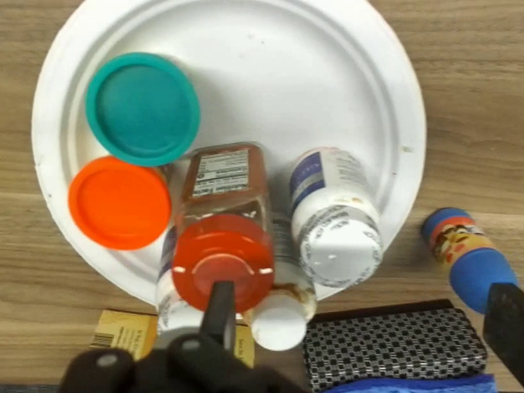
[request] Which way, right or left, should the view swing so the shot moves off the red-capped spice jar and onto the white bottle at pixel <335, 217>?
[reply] right
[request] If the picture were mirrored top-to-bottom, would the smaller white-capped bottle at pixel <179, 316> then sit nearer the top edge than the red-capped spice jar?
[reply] yes
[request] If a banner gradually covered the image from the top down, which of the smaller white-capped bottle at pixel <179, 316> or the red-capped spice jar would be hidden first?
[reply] the red-capped spice jar
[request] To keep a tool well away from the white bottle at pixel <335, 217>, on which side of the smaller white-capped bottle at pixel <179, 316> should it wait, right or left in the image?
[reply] left
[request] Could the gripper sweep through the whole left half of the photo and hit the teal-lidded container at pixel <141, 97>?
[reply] yes
